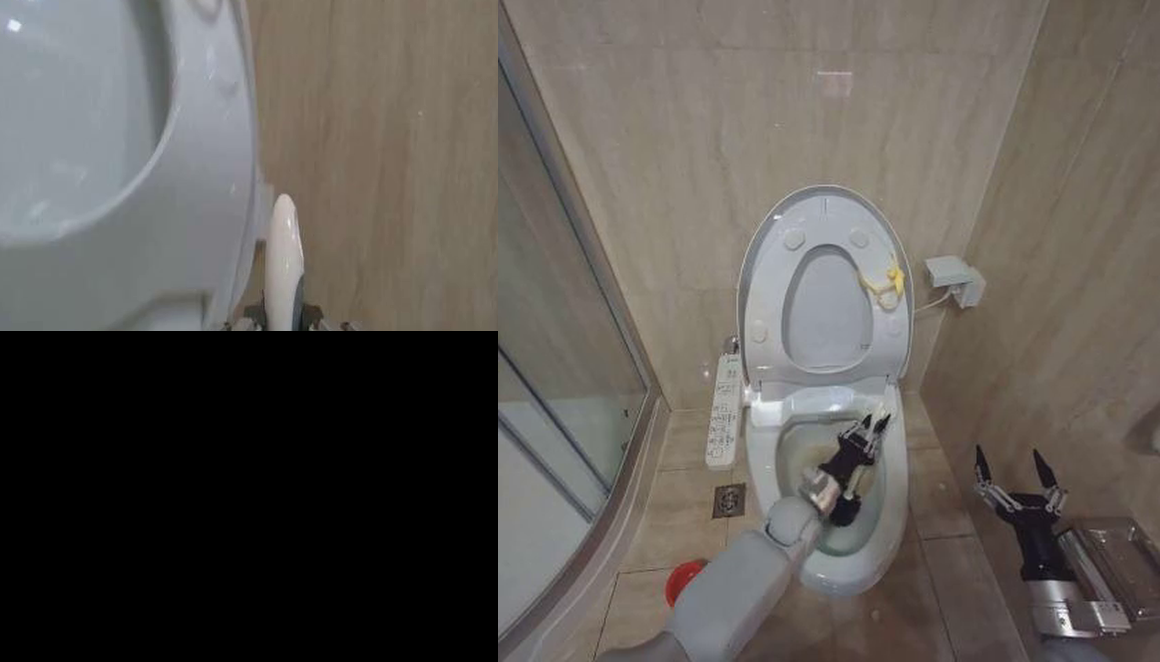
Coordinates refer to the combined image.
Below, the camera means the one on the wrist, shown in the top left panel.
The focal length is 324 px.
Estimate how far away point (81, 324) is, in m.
0.215
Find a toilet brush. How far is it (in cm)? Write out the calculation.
Position in the image: (284, 268)
Edge pixels: (264, 272), (303, 274)
Span in the image = sqrt((303 - 264)**2 + (274 - 272)**2) = 39 px
Actual span ~ 2.3 cm
Depth = focal length * actual span / span in the image = 324 * 2.3 / 39 = 19.1 cm
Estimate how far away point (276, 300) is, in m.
0.185
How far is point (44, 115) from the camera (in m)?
0.252
